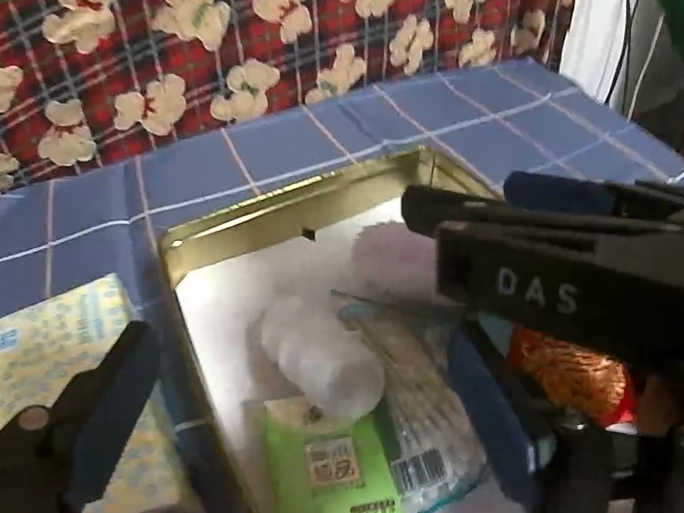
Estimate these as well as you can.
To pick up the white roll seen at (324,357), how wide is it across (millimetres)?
approximately 33 millimetres
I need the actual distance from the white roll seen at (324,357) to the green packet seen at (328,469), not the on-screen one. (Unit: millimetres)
approximately 47 millimetres
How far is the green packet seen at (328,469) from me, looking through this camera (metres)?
approximately 0.157 metres
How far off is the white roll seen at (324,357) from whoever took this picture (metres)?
approximately 0.170 metres
